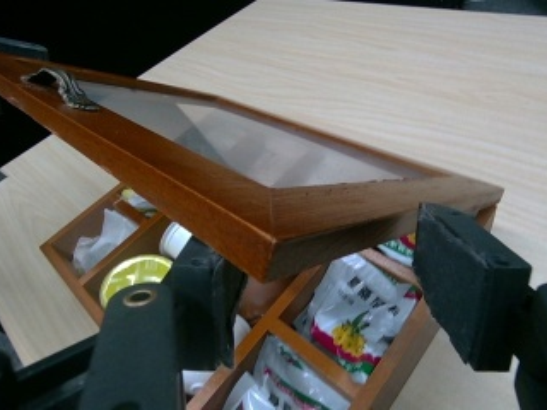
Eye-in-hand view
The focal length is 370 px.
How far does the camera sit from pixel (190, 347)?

Looks like 0.071 metres.

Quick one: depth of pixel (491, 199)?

It's roughly 0.197 metres from the lens.

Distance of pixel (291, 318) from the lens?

Maybe 0.206 metres.

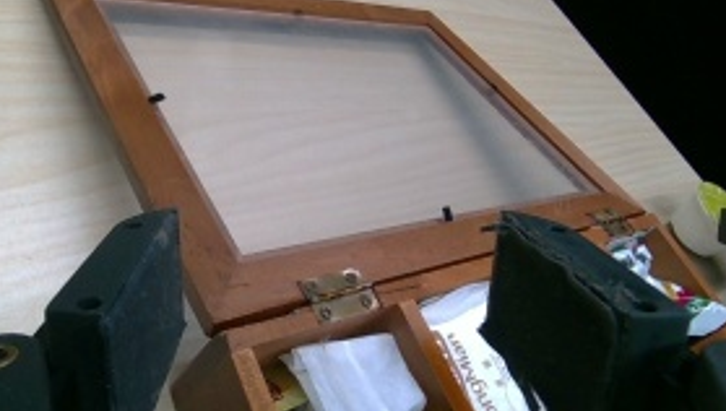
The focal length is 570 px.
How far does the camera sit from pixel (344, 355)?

Looks like 0.171 metres.

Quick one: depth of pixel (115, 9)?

It's roughly 0.246 metres from the lens.

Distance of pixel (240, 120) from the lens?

Maybe 0.267 metres.

